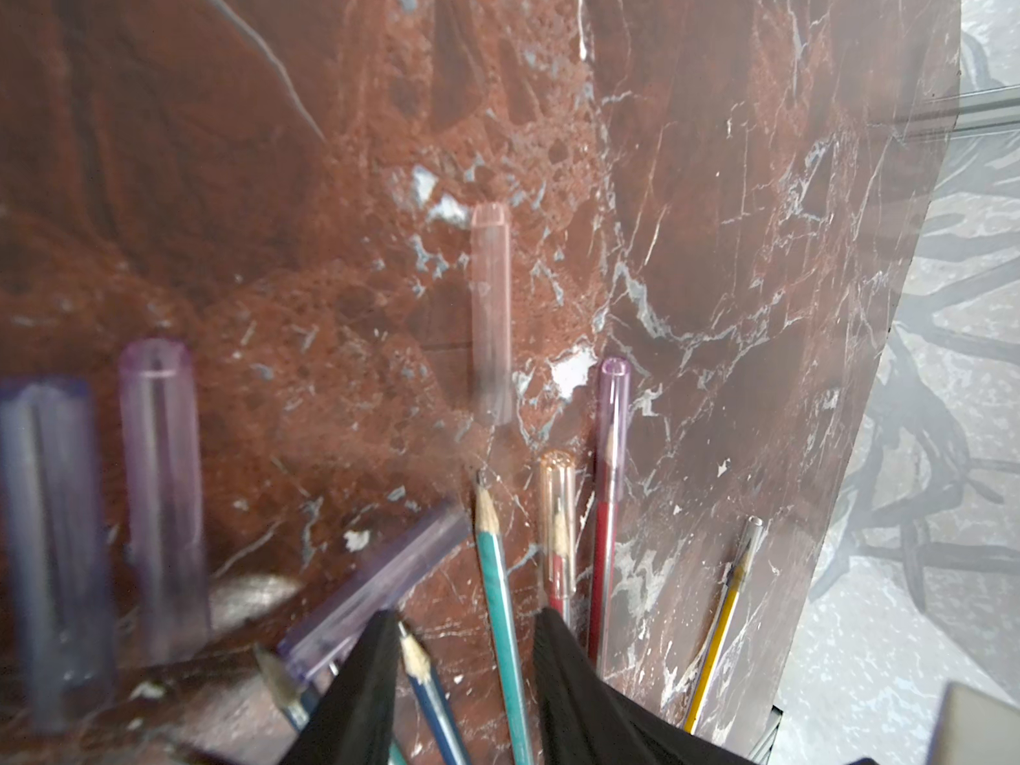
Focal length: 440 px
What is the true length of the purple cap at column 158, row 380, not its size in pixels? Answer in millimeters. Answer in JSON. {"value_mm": 54}
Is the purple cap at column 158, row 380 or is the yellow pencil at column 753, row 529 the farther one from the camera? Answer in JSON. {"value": "yellow pencil"}
